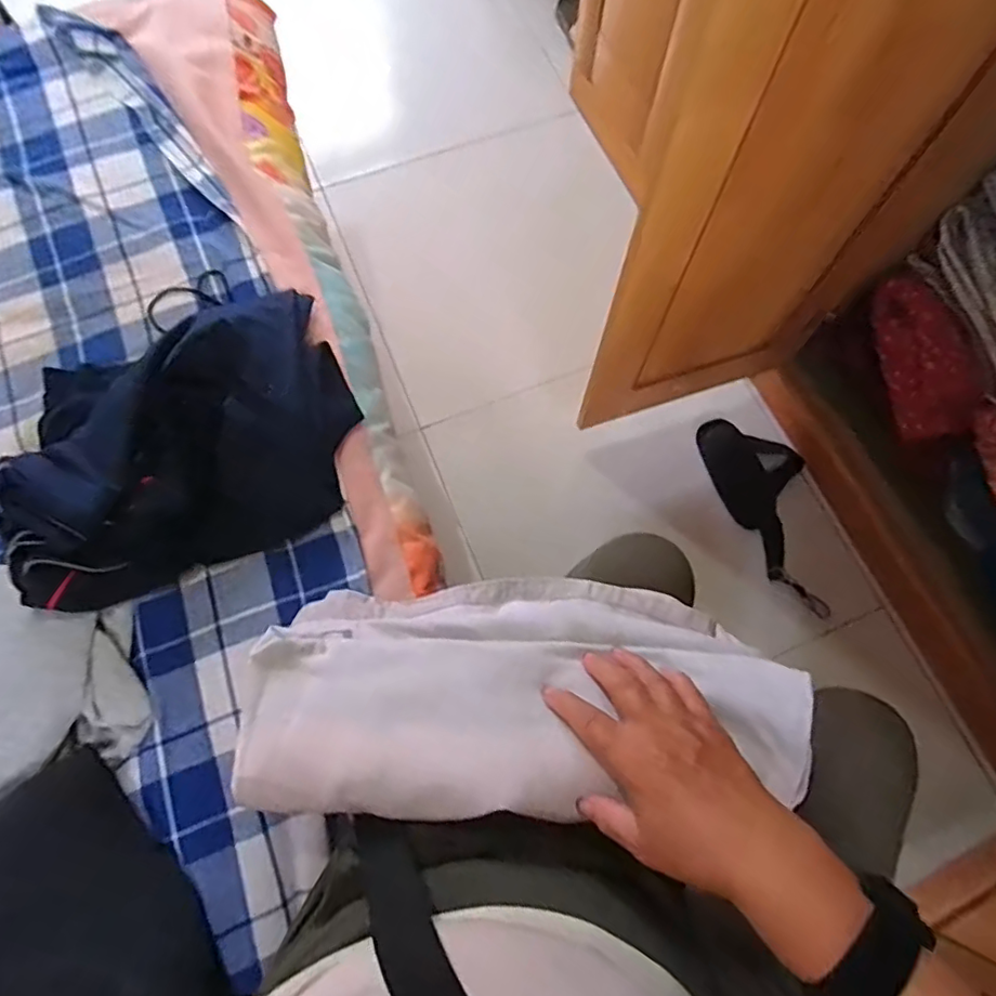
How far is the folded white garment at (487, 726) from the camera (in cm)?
44.0
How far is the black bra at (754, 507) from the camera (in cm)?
101.6
